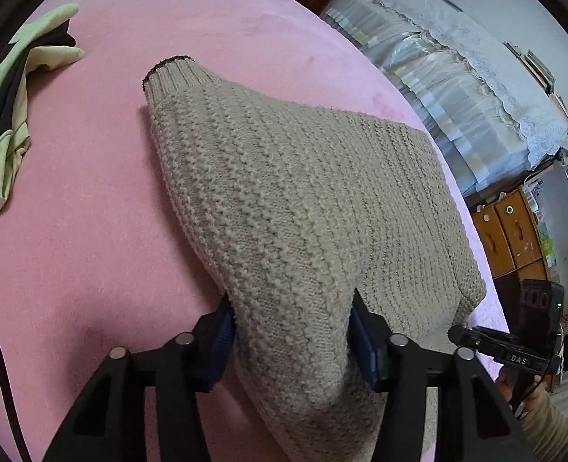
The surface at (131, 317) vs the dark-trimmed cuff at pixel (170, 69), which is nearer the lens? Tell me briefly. I'd say the surface at (131, 317).
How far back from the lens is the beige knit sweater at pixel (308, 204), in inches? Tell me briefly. That's 4.6 inches.
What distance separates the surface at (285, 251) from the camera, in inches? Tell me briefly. The depth is 4.1 inches.
